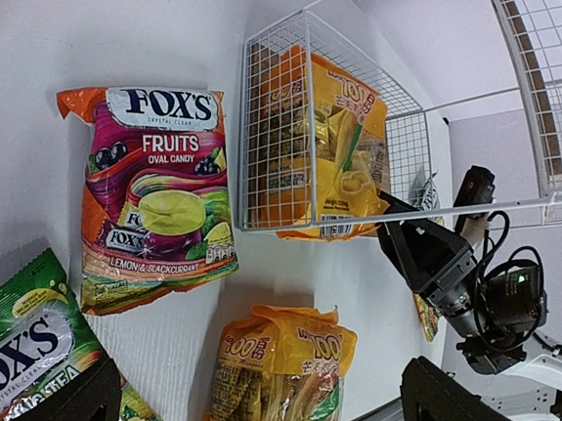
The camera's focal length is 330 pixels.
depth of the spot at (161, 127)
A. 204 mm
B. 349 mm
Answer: A
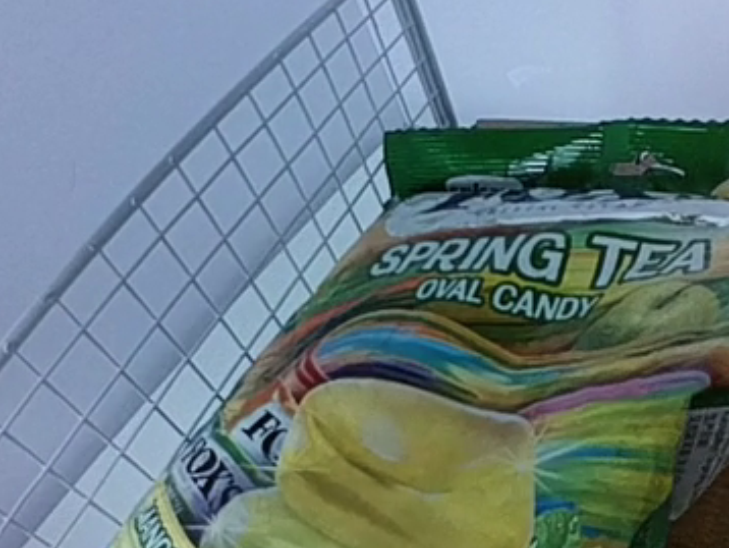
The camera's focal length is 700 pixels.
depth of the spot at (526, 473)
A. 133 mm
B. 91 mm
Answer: B
